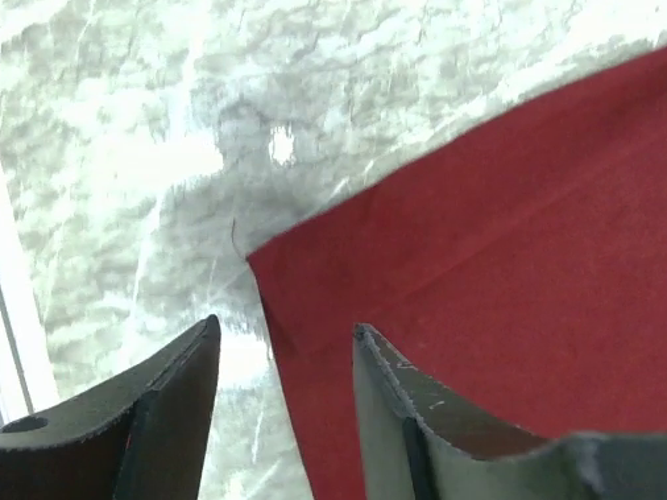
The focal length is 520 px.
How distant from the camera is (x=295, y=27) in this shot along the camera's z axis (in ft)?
0.788

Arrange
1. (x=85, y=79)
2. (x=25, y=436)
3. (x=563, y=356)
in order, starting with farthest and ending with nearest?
(x=563, y=356), (x=85, y=79), (x=25, y=436)

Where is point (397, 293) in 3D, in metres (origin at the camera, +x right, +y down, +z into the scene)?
(0.032, 0.022, 0.261)

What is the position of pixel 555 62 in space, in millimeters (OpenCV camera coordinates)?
(110, -92, 264)

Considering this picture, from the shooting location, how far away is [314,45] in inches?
9.57

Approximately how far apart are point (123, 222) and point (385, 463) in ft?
0.639

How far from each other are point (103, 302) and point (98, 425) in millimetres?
191

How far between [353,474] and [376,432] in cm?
20.6

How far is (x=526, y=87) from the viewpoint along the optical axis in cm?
26.4

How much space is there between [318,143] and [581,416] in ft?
0.713

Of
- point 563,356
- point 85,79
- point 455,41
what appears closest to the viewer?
point 85,79

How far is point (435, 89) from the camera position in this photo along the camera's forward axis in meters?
0.256

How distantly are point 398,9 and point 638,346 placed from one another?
225 millimetres

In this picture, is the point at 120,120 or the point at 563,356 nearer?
the point at 120,120

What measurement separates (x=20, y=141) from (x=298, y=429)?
0.197 meters

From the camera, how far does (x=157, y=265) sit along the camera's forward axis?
247mm

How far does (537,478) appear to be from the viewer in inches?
1.54

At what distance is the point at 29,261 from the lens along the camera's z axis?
23.7cm

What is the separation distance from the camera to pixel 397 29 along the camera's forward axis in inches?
9.77

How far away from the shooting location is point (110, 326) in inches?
9.78

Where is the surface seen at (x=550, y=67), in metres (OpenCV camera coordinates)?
(0.107, -0.090, 0.264)
